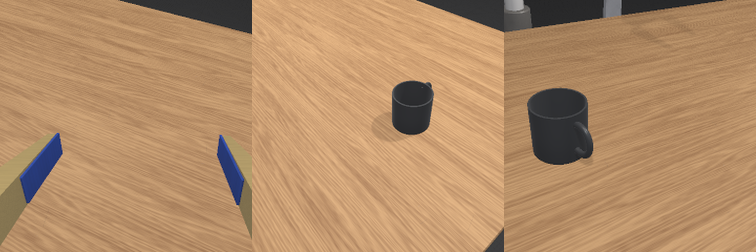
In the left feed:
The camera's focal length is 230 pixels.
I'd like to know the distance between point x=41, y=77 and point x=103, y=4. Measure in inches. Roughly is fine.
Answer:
13 in
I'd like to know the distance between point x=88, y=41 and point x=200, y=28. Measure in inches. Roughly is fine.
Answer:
13 in
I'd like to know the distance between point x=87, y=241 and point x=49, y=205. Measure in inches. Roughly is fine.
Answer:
4 in
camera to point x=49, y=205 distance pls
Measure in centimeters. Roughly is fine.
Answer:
45 cm
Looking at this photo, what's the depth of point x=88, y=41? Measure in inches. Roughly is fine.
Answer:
26 in
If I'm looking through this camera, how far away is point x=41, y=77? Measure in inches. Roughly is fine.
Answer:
24 in
